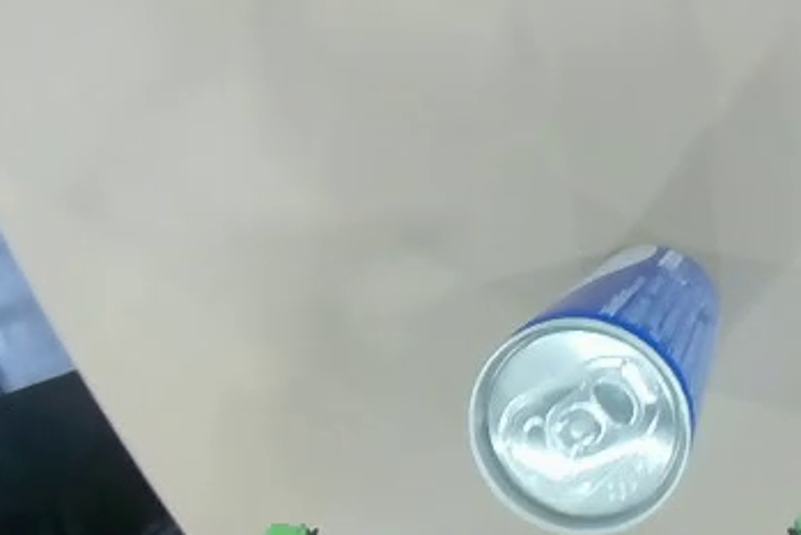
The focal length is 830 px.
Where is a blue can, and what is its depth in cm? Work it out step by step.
Location: (584, 407)
Opposite edges: (489, 359), (699, 410)
Size in pixels = √((699 − 489)² + (410 − 359)²) = 216 px
Real size ≈ 4.7 cm
Distance from the camera = focal length × real size / size in pixels = 830 × 4.7 / 216 = 18.1 cm
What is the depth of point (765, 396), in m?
0.300
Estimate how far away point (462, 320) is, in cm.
32.7
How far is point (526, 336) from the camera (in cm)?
18.2
